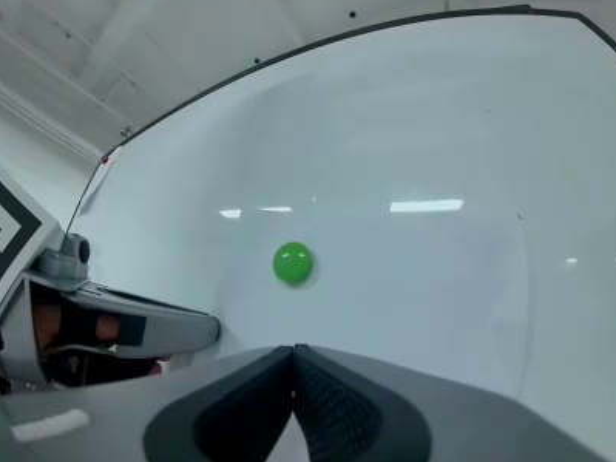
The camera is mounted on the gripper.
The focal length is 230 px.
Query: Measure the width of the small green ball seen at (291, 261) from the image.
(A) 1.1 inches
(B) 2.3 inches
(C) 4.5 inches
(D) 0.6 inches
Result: A
